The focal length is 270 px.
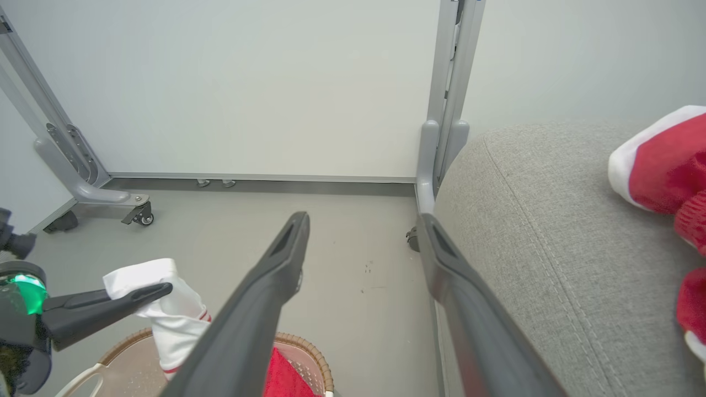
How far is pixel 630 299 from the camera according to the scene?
154 mm

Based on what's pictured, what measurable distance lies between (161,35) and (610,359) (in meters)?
0.817

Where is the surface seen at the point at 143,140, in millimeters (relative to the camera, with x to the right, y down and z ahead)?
(-571, -155, 729)

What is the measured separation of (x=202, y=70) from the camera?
60.1 cm

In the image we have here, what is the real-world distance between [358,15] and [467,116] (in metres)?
0.315

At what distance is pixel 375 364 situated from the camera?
442 mm

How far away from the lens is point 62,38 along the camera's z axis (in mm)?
576

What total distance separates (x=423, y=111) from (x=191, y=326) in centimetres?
57.7

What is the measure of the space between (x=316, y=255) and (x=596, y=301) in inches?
20.62

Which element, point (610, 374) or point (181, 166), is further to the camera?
point (181, 166)

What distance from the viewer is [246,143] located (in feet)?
2.312

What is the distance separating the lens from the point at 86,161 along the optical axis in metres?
0.758

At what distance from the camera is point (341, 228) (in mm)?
689

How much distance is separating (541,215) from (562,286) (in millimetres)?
67

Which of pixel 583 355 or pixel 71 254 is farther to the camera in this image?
pixel 71 254

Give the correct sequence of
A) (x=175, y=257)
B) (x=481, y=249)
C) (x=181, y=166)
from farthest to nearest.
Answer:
(x=181, y=166), (x=175, y=257), (x=481, y=249)

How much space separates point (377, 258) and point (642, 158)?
482mm

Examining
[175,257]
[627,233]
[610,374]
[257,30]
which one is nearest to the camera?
[610,374]

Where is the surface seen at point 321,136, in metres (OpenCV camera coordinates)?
(-0.075, -0.152, 0.675)

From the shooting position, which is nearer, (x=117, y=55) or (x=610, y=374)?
(x=610, y=374)

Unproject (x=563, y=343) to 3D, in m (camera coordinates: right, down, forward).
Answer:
(0.131, 0.091, 0.162)

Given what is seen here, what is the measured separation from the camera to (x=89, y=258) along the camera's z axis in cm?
64.9

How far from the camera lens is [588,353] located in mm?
150
